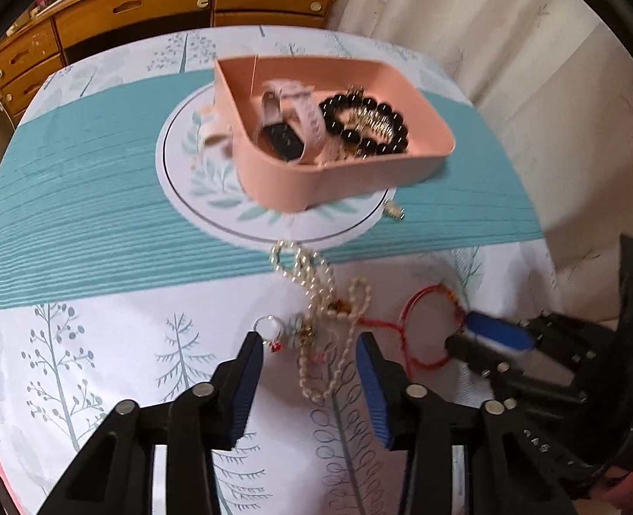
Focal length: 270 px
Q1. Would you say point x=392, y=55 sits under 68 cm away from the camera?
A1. yes

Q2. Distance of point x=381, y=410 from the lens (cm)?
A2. The depth is 7.5 cm.

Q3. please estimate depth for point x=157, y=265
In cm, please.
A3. Its depth is about 14.6 cm.

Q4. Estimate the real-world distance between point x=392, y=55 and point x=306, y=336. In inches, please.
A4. Best guess: 16.5 in.

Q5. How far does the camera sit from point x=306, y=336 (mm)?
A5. Depth: 156 mm.

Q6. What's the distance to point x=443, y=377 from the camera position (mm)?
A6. The depth is 169 mm.

